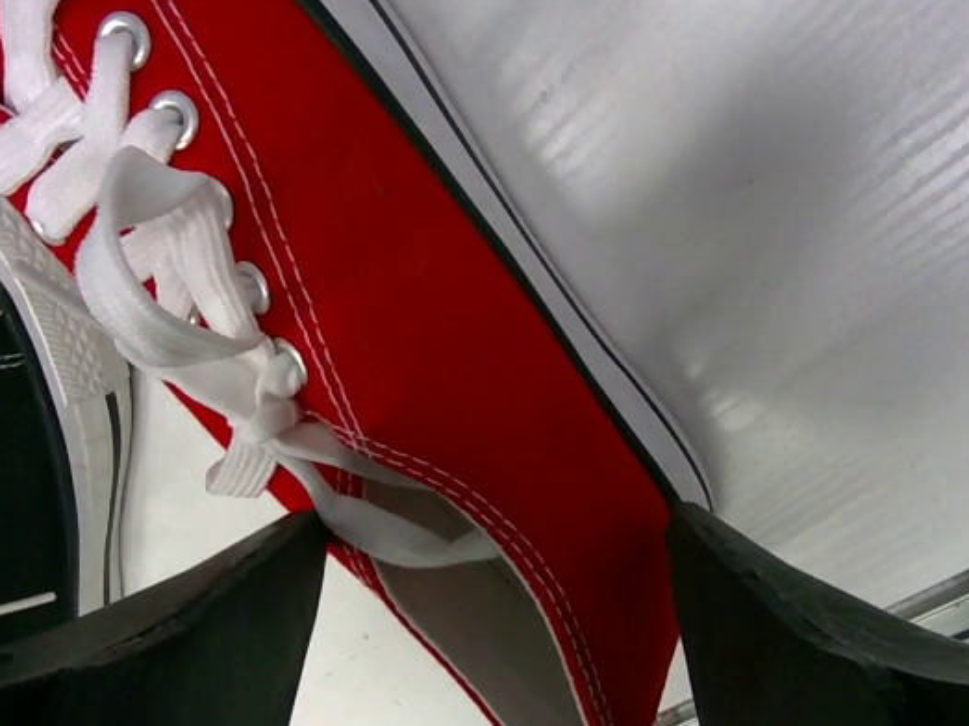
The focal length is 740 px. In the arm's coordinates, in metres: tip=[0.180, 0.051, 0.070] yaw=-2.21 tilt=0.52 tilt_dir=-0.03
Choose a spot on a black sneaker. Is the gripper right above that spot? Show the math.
Black sneaker: at (25, 386)
Where the gripper would land: (495, 524)
Offset right in the picture: about -0.143 m
Offset up in the picture: about 0.008 m
Picture right, in the arm's axes = (cos(yaw), sin(yaw)) = (cos(-2.21), sin(-2.21)) = (-0.597, -0.803)
Picture up, in the arm's axes = (-sin(yaw), cos(yaw)) = (0.803, -0.597)
Move = offset right * picture right + offset up * picture up = -0.143 * (-0.597, -0.803) + 0.008 * (0.803, -0.597) = (0.092, 0.110) m
Goal = tip + move = (0.180, 0.051) + (0.092, 0.110) = (0.272, 0.161) m
Distance to move = sqrt(0.092^2 + 0.110^2) = 0.143 m
Lined up (within 0.02 m)? 0.143 >= 0.02, so no
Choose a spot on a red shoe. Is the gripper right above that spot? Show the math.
Red shoe: at (399, 376)
Where the gripper would land: (495, 524)
Offset right in the picture: about -0.014 m
Offset up in the picture: about 0.033 m
Picture right, in the arm's axes = (cos(yaw), sin(yaw)) = (cos(-2.21), sin(-2.21)) = (-0.597, -0.803)
Picture up, in the arm's axes = (-sin(yaw), cos(yaw)) = (0.803, -0.597)
Move = offset right * picture right + offset up * picture up = -0.014 * (-0.597, -0.803) + 0.033 * (0.803, -0.597) = (0.035, -0.008) m
Goal = tip + move = (0.180, 0.051) + (0.035, -0.008) = (0.215, 0.043) m
Distance to move = sqrt(0.035^2 + (-0.008)^2) = 0.036 m
Lined up (within 0.02 m)? 0.036 >= 0.02, so no
